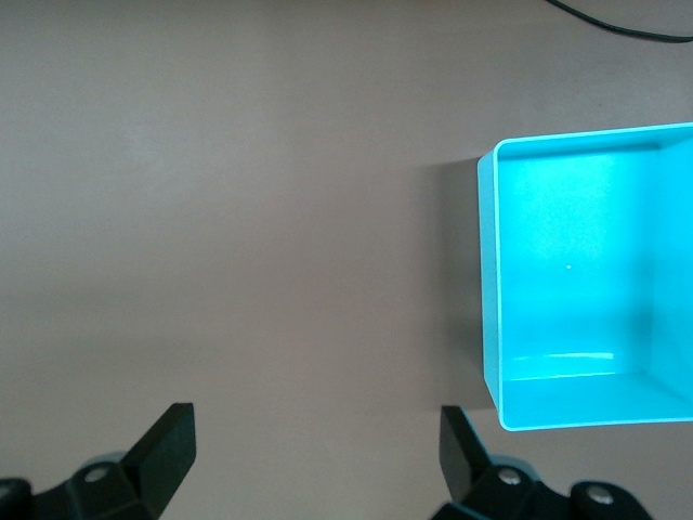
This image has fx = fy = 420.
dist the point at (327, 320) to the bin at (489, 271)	212 millimeters
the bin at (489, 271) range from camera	466 millimeters
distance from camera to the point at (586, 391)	506 millimeters
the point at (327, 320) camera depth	547 millimeters
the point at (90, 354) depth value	567 millimeters
